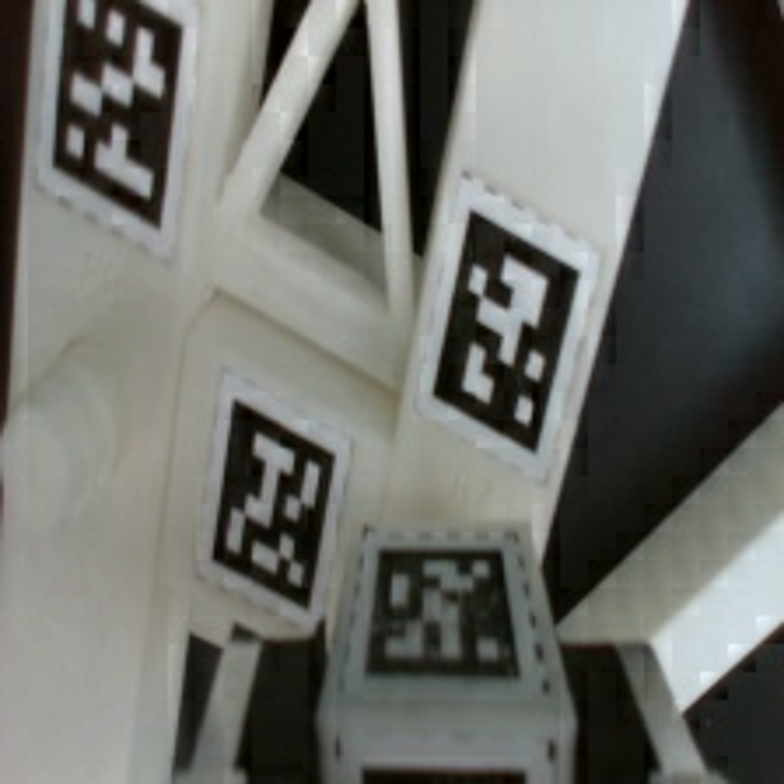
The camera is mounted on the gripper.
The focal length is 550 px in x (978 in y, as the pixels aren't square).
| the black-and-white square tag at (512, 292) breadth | 0.03 meters |
